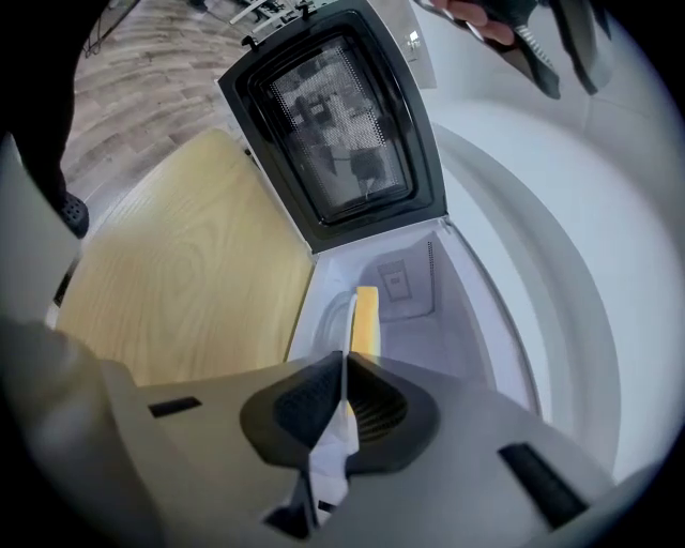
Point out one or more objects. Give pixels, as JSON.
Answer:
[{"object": "thin white plate", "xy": [349, 321]}]

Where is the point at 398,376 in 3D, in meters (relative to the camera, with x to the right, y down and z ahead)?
(0.025, 0.050, 0.069)

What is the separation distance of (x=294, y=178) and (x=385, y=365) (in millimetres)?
260

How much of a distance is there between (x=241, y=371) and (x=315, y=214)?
24.0cm

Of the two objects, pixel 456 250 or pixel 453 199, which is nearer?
pixel 456 250

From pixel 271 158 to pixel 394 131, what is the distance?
0.588ft

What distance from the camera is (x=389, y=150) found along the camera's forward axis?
0.186 meters

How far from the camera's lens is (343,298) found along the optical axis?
28.6 cm

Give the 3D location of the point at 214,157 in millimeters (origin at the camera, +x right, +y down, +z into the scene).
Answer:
(-171, -151, 147)

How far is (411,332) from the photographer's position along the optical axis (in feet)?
1.326

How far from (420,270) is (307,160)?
27.7 centimetres

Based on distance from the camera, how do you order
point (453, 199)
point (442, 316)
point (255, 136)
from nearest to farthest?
point (255, 136), point (442, 316), point (453, 199)

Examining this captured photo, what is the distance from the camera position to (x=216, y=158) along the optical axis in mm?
151

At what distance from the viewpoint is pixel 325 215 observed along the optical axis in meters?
0.260

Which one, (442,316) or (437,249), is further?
(442,316)

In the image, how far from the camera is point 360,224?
25.2 centimetres

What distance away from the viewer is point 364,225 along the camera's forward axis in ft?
0.830

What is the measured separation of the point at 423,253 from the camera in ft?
0.862
